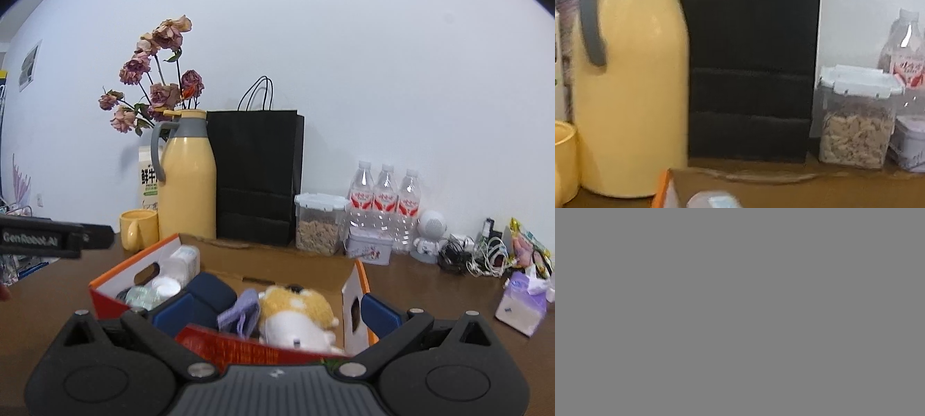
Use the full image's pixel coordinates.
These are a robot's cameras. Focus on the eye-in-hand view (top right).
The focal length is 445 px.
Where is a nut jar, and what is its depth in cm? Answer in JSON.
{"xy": [856, 119], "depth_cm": 58.5}
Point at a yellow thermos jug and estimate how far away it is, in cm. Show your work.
Position in the image: (631, 84)
Edges: (570, 59), (688, 59)
Size in the image = 688 - 570 = 118 px
True size ≈ 13.5 cm
Depth = focal length * true size / size in the image = 445 * 13.5 / 118 = 50.9 cm
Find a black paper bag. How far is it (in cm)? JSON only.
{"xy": [752, 42], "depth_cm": 58.7}
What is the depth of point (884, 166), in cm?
61.6
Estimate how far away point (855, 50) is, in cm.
68.8
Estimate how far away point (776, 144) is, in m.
0.62
